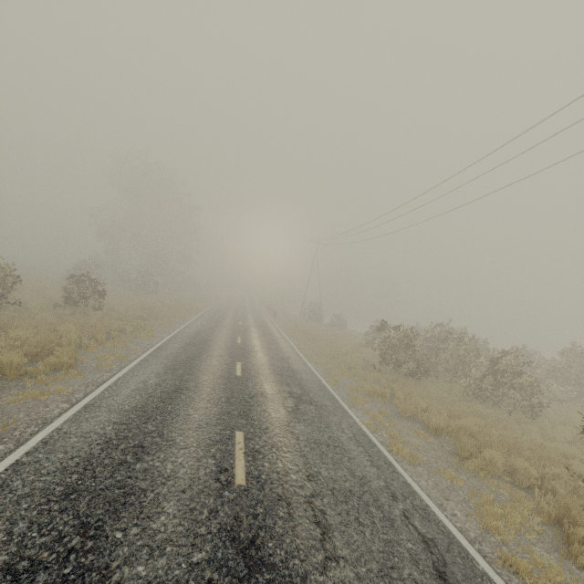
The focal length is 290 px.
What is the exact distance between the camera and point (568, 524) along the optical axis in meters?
6.00

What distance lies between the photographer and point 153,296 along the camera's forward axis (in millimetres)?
33688

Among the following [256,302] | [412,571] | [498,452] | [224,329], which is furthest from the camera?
[256,302]

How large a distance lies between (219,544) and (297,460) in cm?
246

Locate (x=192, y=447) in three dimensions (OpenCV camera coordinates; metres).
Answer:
(-1.94, 3.02, 5.67)

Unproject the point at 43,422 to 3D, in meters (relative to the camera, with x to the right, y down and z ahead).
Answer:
(-5.11, 2.67, 6.00)

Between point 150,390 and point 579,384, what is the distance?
22.5m

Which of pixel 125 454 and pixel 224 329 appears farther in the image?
pixel 224 329

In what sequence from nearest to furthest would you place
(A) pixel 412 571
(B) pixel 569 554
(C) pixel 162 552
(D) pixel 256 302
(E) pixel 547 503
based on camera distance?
(C) pixel 162 552 < (A) pixel 412 571 < (B) pixel 569 554 < (E) pixel 547 503 < (D) pixel 256 302

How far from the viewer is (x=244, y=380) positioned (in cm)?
1021

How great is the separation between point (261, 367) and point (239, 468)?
7.02 metres

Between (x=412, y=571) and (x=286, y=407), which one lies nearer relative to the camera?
(x=412, y=571)

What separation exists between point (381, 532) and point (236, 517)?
2.24 meters

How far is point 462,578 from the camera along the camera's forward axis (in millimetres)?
3988

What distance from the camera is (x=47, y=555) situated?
323 centimetres

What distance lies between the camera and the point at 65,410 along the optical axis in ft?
21.6

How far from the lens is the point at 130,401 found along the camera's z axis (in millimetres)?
7230

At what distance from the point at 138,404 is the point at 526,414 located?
49.4ft

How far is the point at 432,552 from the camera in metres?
4.31

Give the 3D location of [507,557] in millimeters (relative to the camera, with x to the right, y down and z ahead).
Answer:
(3424, 4206, 4633)

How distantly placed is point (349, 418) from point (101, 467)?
21.1 ft

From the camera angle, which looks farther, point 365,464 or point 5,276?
point 5,276

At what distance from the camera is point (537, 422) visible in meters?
11.7
